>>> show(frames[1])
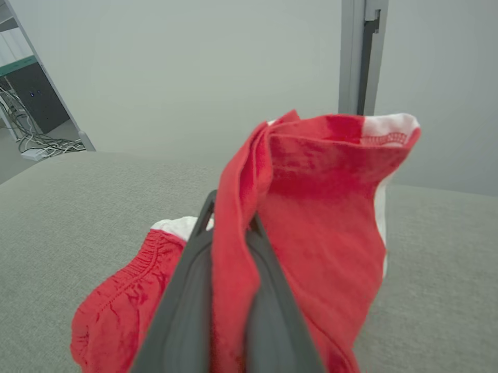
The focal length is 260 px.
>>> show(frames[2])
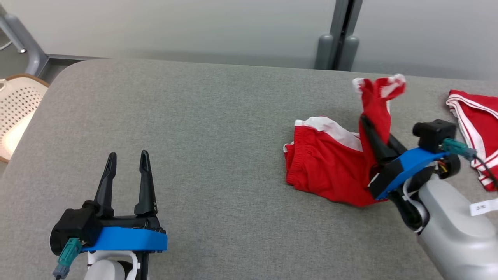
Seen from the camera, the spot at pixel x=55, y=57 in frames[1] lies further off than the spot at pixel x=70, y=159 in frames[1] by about 11.7 inches.
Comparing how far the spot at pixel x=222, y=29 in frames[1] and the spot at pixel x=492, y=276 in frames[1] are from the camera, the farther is the spot at pixel x=222, y=29 in frames[1].
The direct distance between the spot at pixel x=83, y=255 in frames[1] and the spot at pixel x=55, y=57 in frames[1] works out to 34.9 inches.
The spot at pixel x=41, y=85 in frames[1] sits 67.5 inches from the camera.
